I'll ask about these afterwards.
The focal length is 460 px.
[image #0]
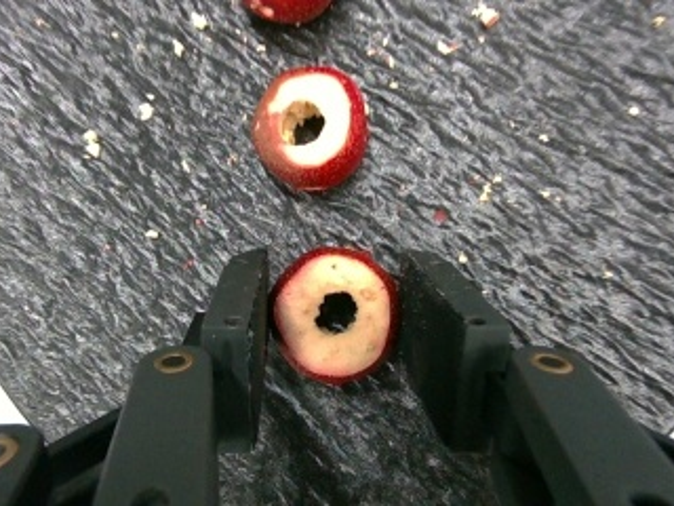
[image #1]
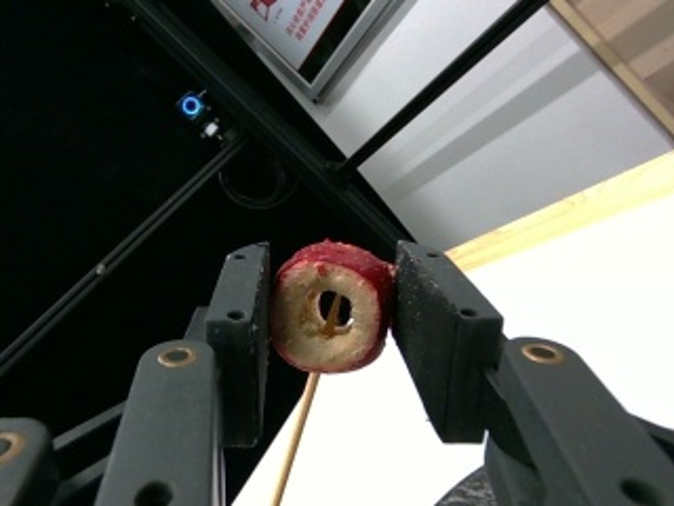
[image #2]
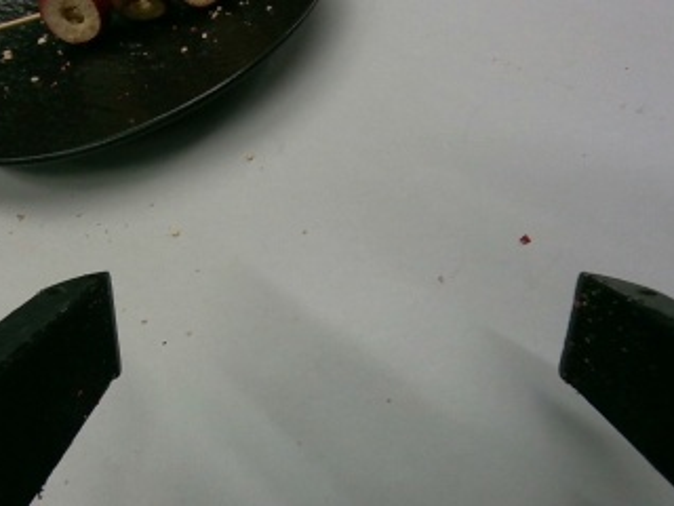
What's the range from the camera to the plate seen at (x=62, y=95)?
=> around 18.9 cm
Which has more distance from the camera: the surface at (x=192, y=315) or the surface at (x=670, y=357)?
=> the surface at (x=192, y=315)
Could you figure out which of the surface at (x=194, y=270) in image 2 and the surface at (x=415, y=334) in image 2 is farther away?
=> the surface at (x=194, y=270) in image 2
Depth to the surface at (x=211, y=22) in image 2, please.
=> around 20.4 cm
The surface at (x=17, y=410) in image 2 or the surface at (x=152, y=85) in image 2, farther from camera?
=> the surface at (x=152, y=85) in image 2
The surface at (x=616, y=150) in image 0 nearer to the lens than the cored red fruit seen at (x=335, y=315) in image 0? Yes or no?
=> no
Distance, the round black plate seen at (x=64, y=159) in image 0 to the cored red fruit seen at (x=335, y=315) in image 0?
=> around 9.5 cm
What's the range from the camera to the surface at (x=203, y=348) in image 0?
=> around 6.8 cm
